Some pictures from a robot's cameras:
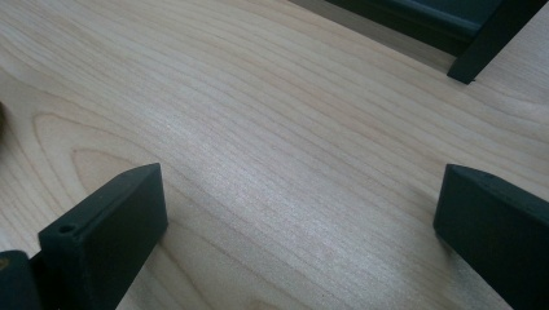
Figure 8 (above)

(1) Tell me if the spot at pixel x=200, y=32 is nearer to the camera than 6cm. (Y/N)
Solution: N.
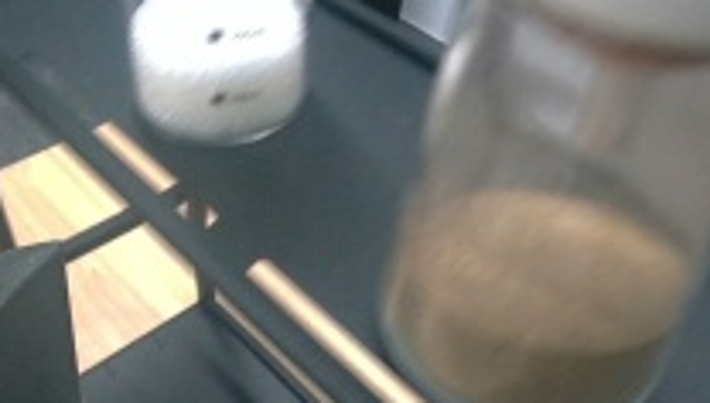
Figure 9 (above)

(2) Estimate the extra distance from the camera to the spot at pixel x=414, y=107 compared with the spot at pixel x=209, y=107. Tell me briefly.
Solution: I'd say 3.4cm.
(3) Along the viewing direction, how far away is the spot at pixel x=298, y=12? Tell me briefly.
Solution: Close to 21.0cm.
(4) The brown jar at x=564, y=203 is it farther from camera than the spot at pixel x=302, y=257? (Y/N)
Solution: N.
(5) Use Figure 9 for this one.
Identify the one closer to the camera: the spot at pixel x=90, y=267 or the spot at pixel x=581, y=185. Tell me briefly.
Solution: It looks like the spot at pixel x=581, y=185 is nearer.
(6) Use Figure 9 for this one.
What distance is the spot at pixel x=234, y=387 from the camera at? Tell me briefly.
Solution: It's roughly 49.1cm from the lens.
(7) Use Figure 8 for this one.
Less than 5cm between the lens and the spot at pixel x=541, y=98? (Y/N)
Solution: N.
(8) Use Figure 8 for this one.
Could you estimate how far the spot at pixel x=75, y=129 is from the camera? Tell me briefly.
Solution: Depth: 9.5cm.
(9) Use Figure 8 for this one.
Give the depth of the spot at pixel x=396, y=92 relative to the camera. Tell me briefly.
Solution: It's 9.9cm away.
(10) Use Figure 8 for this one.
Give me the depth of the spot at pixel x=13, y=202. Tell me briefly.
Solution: That's 8.2cm.
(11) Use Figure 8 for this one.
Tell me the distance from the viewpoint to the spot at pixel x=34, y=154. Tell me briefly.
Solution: The spot at pixel x=34, y=154 sits about 8.9cm away.
